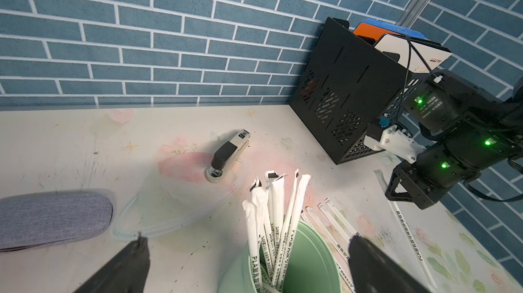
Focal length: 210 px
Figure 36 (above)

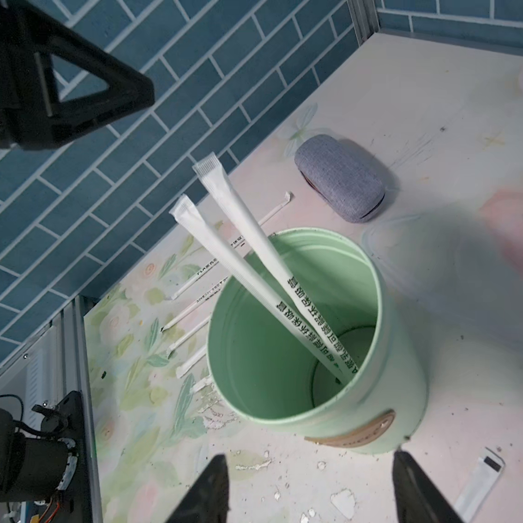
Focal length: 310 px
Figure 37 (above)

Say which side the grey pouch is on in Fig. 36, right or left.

Left

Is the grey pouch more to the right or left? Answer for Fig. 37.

Right

